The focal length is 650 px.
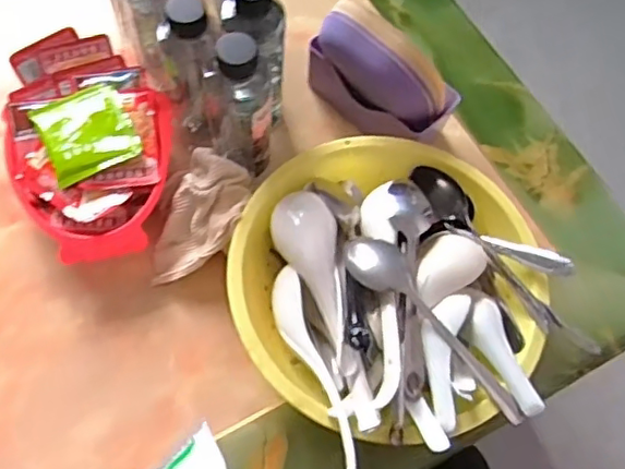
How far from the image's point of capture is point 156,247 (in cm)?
59.0

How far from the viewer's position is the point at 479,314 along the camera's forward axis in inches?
20.64

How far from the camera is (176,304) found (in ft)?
1.85

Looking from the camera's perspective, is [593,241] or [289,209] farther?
[593,241]

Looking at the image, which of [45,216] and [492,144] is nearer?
[45,216]

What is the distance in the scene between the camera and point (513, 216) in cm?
56.0

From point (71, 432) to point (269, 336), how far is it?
17.7 cm

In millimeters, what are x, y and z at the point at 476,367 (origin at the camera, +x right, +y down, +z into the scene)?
(121, 98, 499)

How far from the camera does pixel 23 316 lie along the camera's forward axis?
0.56 meters

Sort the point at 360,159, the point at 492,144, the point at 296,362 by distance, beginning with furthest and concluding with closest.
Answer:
the point at 492,144
the point at 360,159
the point at 296,362

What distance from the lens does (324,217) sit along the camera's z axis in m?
0.54

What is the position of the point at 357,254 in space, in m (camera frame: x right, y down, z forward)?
(0.037, 0.017, 0.552)

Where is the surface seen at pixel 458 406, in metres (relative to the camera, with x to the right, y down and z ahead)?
(0.106, 0.125, 0.491)

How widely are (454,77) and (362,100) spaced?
136 millimetres

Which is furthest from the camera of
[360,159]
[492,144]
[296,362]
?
[492,144]

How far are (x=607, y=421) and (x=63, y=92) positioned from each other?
4.082 ft

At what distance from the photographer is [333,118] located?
0.65 m

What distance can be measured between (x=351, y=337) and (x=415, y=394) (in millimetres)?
72

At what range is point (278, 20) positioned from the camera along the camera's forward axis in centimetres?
51.6

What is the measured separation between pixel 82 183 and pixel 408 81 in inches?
11.60

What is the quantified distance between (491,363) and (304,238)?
0.563 feet

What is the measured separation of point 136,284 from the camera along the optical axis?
572mm
